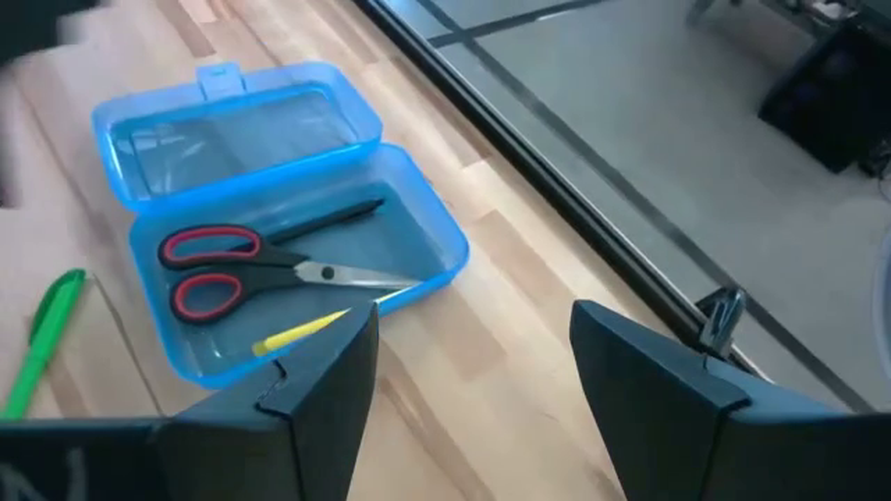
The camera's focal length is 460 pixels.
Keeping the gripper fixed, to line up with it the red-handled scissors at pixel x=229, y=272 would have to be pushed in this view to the right.
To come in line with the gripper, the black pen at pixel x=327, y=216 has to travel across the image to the right.
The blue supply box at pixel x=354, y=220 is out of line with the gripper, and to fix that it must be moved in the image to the right.
